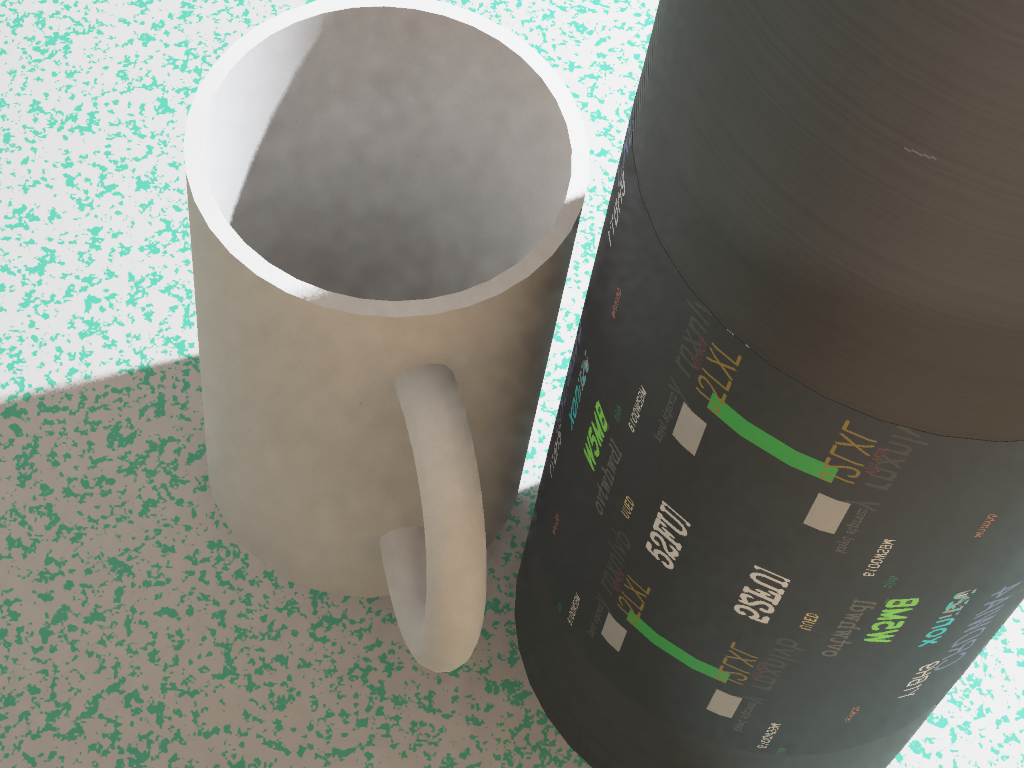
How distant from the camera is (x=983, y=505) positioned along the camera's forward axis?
9.99 inches

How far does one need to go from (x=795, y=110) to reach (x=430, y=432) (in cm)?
11.2

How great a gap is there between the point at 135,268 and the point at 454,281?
77 mm

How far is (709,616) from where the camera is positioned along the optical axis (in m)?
0.30

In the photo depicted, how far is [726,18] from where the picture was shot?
0.693 ft

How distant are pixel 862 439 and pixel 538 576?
122 millimetres

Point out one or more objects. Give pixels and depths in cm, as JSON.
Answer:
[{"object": "mug", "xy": [386, 209], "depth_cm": 38.0}]

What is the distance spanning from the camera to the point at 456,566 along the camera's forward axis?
12.01 inches

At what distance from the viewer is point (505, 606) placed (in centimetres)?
38.9

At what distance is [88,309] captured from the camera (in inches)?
16.35

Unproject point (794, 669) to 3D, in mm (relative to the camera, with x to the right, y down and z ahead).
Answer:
(45, 46, 303)

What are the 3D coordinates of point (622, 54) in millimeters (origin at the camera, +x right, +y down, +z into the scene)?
(27, -81, 468)

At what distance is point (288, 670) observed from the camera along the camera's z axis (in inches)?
14.85

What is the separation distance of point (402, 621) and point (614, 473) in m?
0.07

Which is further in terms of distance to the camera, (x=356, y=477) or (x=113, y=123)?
(x=113, y=123)

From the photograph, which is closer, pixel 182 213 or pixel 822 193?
pixel 822 193

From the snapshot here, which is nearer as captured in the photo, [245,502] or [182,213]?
[245,502]

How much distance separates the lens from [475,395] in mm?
327
